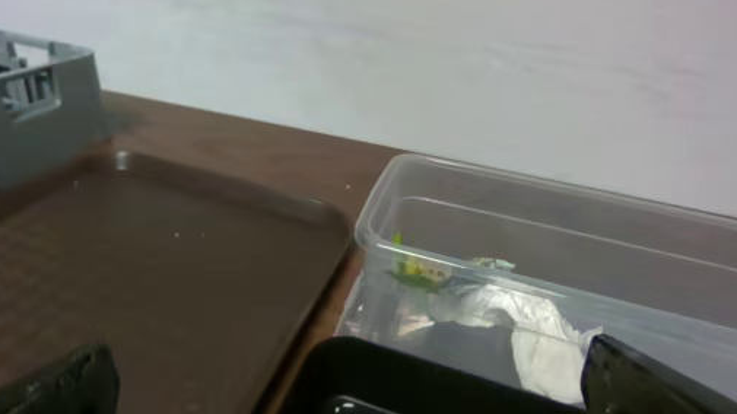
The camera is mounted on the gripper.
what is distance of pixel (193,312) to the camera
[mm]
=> 328 mm
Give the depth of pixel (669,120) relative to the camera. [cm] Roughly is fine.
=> 54 cm
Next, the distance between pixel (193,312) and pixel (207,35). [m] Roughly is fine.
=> 0.42 m
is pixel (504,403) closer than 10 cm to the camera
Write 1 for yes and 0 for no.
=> 0
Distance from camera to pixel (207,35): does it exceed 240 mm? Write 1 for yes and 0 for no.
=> 1
